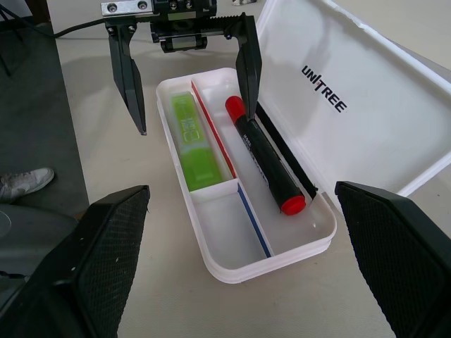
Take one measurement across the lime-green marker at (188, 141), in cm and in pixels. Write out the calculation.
True span ≈ 2.4 cm
Edges: (177, 145), (205, 136)
Apparent span = sqrt((205 - 177)^2 + (145 - 136)^2) = 29 px
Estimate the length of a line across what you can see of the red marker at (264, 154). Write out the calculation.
True span ≈ 1.7 cm
Edges: (254, 161), (273, 149)
Apparent span = sqrt((273 - 254)^2 + (161 - 149)^2) = 22 px
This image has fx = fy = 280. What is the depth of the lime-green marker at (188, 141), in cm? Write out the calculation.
Depth = focal length * true span / apparent span = 280 * 2.4 / 29 = 23.2 cm
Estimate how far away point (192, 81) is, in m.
0.273
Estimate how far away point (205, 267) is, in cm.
18.2
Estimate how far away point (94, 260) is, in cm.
6.1
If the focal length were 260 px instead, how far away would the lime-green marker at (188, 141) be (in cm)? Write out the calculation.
Depth = focal length * true span / apparent span = 260 * 2.4 / 29 = 21.5 cm
